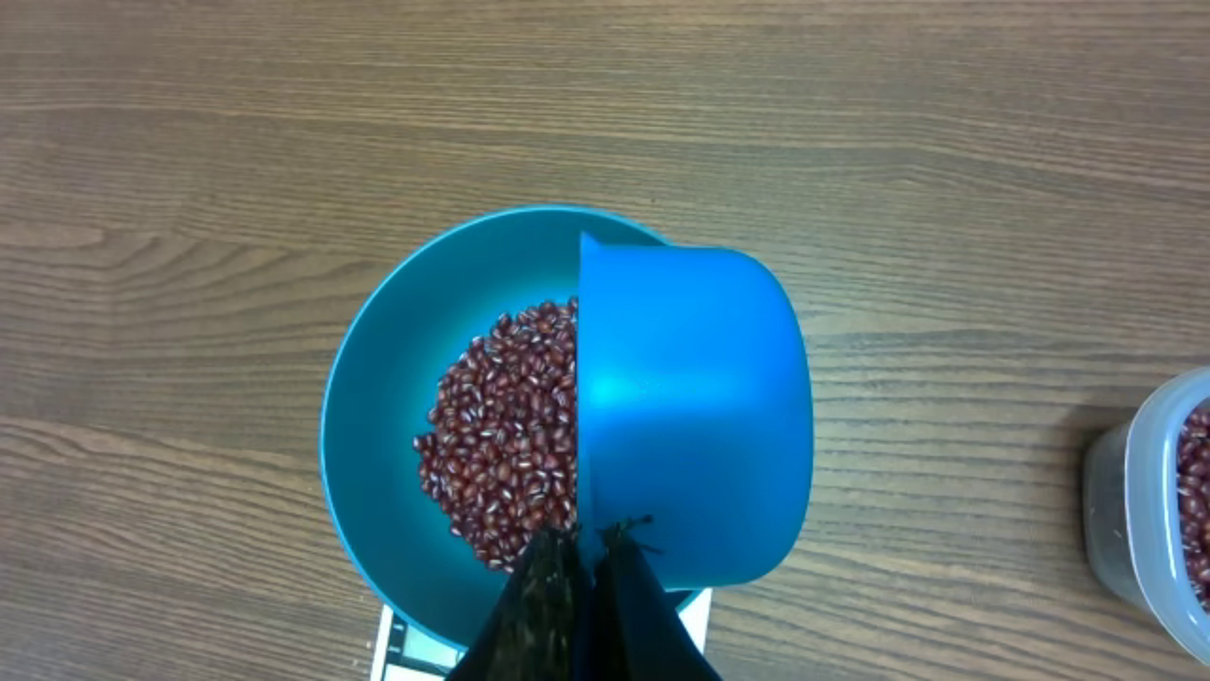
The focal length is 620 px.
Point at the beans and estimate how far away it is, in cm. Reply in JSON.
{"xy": [505, 436], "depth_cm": 27.0}
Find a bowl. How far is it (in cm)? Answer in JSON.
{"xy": [379, 417], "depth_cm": 26.3}
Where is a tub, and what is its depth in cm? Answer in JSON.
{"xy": [1156, 511], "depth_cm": 22.1}
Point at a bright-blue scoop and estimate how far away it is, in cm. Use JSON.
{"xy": [691, 417], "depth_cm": 9.8}
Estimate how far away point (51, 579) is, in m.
0.33
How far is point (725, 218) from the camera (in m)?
0.34
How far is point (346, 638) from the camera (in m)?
0.31
